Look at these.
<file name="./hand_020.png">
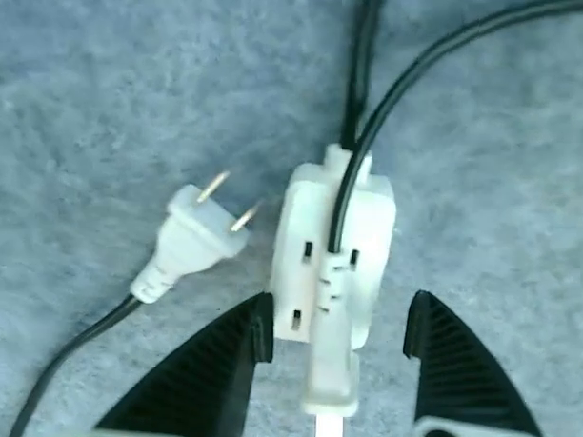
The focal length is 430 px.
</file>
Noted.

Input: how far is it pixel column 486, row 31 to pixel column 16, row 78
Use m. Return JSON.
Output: {"value_m": 0.126}
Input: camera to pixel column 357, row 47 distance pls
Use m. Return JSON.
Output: {"value_m": 0.110}
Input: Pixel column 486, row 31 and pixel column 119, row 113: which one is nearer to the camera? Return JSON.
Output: {"value": "pixel column 486, row 31"}
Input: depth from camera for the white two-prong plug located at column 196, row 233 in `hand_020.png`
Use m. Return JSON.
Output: {"value_m": 0.130}
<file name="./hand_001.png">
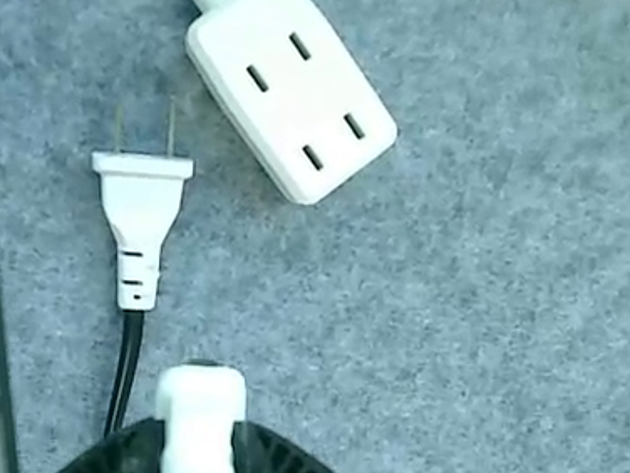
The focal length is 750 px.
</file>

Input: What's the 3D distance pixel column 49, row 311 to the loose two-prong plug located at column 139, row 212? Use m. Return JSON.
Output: {"value_m": 0.037}
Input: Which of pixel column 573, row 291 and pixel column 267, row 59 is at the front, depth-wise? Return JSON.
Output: {"value": "pixel column 267, row 59"}
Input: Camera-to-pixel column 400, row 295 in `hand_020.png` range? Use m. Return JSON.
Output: {"value_m": 0.145}
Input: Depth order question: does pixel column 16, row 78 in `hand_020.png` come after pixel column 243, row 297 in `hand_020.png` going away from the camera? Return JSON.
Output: {"value": false}
